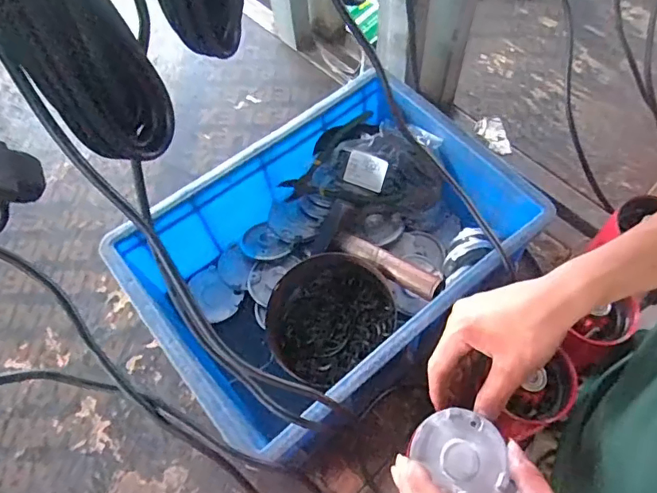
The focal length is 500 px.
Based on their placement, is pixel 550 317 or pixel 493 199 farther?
pixel 493 199

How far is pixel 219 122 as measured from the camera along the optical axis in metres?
0.802

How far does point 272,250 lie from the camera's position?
655 millimetres

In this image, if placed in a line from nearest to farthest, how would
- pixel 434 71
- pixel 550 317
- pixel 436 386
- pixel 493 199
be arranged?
pixel 550 317 → pixel 436 386 → pixel 493 199 → pixel 434 71

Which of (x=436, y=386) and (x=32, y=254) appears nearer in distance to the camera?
(x=436, y=386)

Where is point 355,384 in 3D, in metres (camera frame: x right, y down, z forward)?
(0.025, 0.126, 0.455)

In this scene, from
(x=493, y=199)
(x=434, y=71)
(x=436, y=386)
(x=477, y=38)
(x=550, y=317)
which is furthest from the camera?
(x=477, y=38)

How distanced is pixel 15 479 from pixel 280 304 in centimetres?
34.3

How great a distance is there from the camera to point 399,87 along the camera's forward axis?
61.8 cm

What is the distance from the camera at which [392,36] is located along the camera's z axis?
0.651 metres

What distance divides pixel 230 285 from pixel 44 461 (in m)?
0.280

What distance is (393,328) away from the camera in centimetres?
58.0

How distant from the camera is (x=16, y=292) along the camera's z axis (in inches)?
27.16

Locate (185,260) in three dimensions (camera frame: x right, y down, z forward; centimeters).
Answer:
(-18.5, 1.8, 66.7)

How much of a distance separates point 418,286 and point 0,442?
506mm

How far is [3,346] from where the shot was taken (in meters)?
0.655

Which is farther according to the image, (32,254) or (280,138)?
(32,254)

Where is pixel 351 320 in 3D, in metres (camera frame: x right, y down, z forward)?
(0.028, 0.088, 0.588)

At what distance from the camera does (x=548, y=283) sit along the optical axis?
381mm

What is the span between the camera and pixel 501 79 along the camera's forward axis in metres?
0.823

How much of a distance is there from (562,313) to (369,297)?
0.269m

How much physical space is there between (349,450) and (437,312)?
195 mm

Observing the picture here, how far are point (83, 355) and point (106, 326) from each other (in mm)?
45
